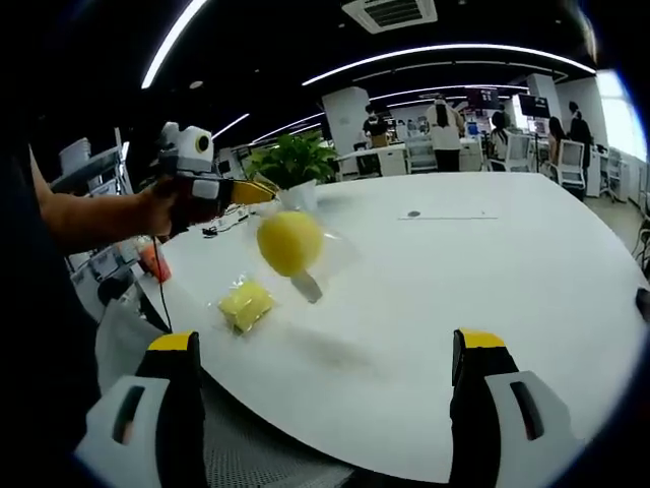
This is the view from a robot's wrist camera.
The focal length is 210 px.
Figure out the depth difference between point x=465, y=190 and the closer point x=418, y=359
=> 45 centimetres
Between point x=368, y=68 and point x=268, y=404, what's closest to the camera?
=> Point x=268, y=404
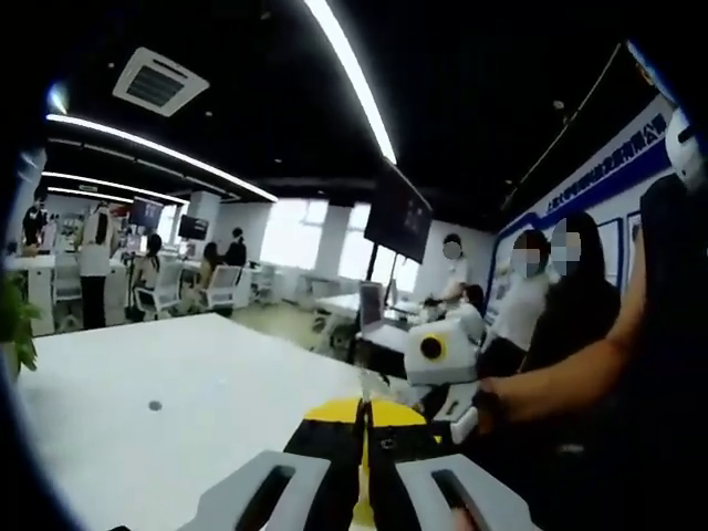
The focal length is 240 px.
Figure out the depth difference between point x=290, y=248 and the closer point x=458, y=368
=> 463 centimetres
Between point x=431, y=246 and point x=245, y=208, what's closest to the camera?
=> Point x=431, y=246
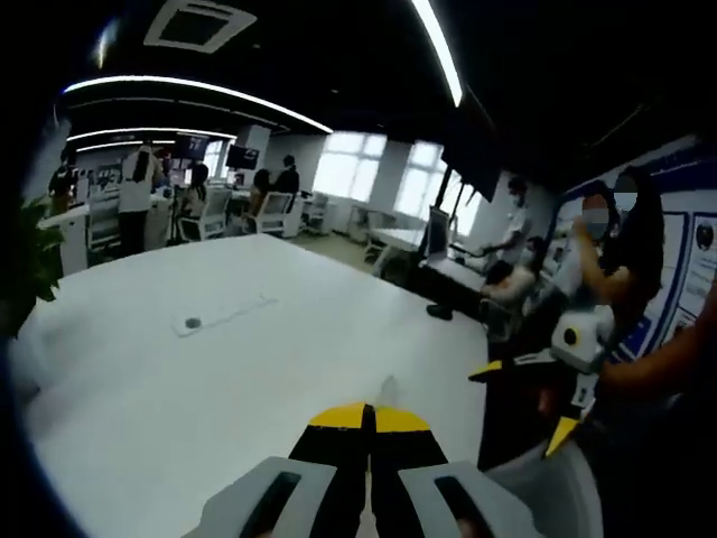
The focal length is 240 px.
Figure out the depth difference between point x=332, y=132 and the closer point x=301, y=406
=> 405 centimetres
Between point x=282, y=129 and point x=388, y=429, what's closest to the camera?
=> Point x=388, y=429
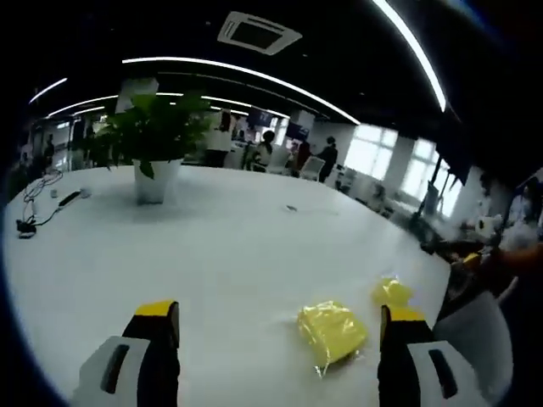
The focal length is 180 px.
Figure out the depth difference between point x=256, y=157 and the closer point x=185, y=249
=> 250 centimetres
Between point x=405, y=134 and point x=175, y=116, what's closest to the camera?
=> Point x=175, y=116
